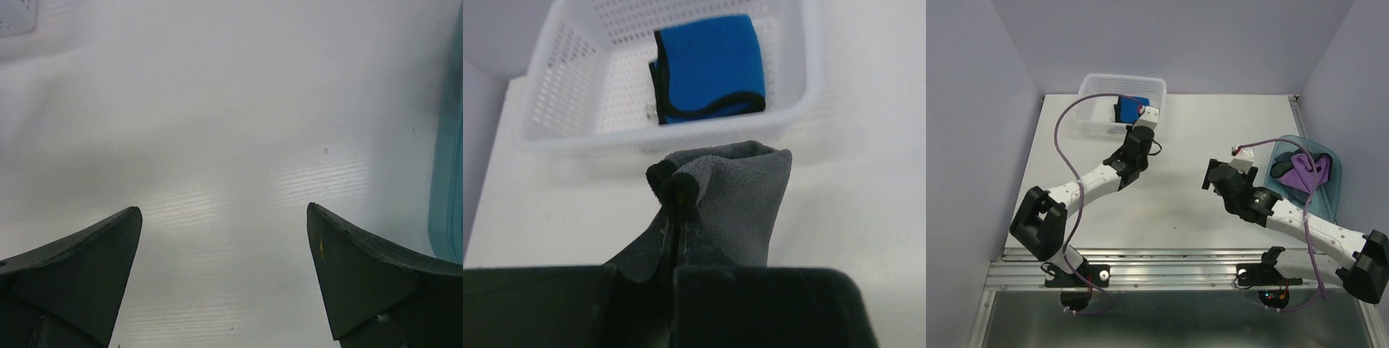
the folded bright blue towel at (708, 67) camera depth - 37.4 centimetres
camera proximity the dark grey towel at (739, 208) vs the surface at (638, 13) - The dark grey towel at (739, 208)
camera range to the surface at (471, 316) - 3.0 centimetres
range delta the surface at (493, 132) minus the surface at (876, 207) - 27.7 centimetres
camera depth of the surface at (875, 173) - 29.7 centimetres
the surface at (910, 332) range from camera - 24.3 centimetres
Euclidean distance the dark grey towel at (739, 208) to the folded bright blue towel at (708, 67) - 27.2 centimetres
